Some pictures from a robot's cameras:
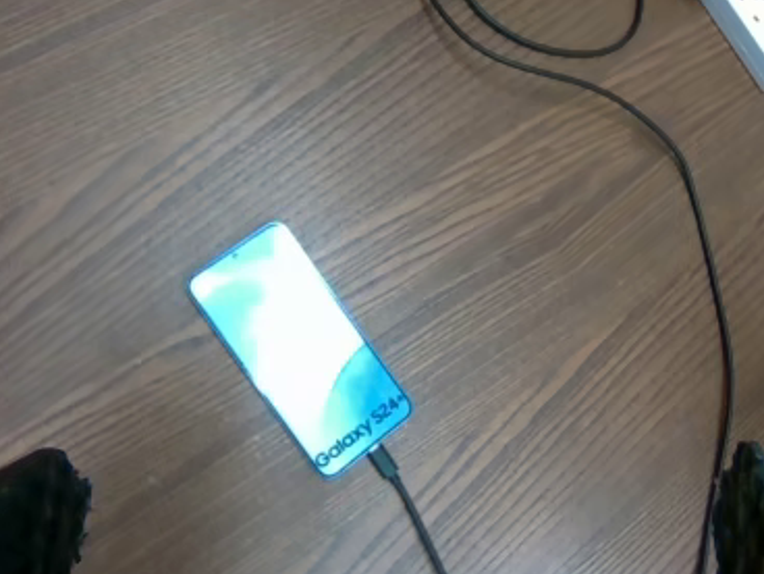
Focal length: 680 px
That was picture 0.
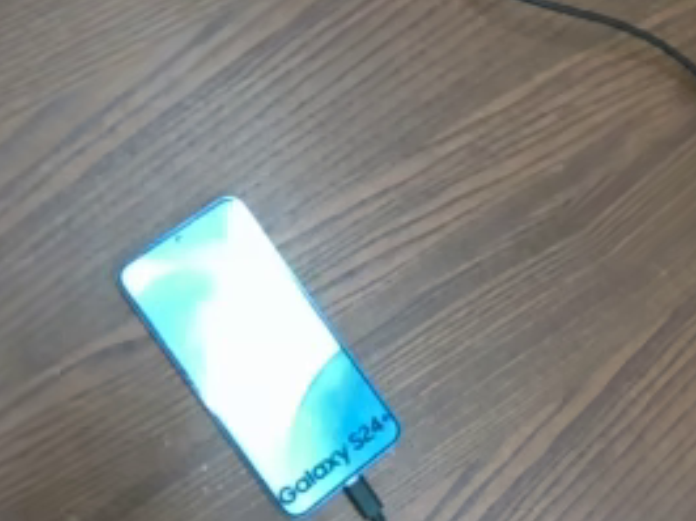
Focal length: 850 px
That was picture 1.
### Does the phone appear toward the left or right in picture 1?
Left.

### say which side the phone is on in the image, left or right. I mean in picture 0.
Left.

